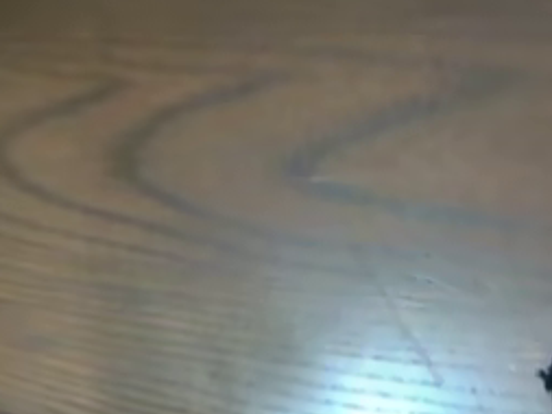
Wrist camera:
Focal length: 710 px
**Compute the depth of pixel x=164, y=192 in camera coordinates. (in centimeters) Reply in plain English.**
The range from the camera to pixel x=164, y=192 is 37.0 cm.

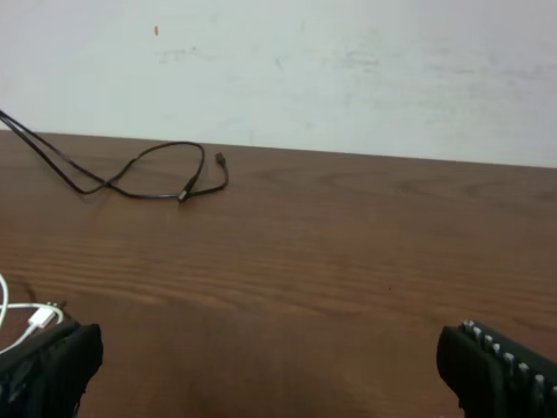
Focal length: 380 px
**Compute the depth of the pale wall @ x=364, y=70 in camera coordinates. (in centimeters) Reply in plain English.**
The range from the camera to the pale wall @ x=364, y=70 is 54.6 cm.

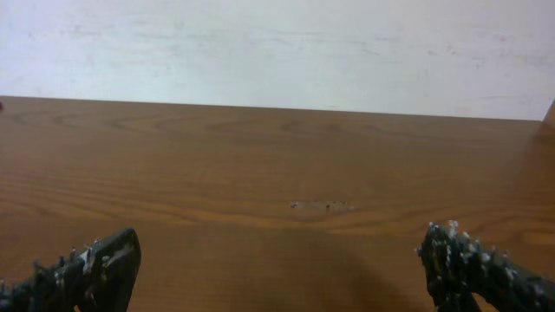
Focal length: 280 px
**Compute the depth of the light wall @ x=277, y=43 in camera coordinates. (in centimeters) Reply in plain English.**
The range from the camera to the light wall @ x=277, y=43 is 54.7 cm.

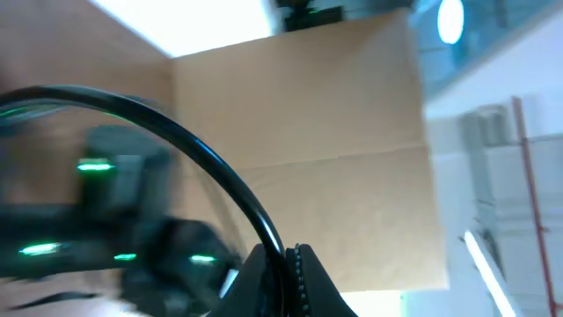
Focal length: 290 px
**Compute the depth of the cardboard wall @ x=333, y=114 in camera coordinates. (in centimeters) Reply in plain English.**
The range from the camera to the cardboard wall @ x=333, y=114 is 86.6 cm.

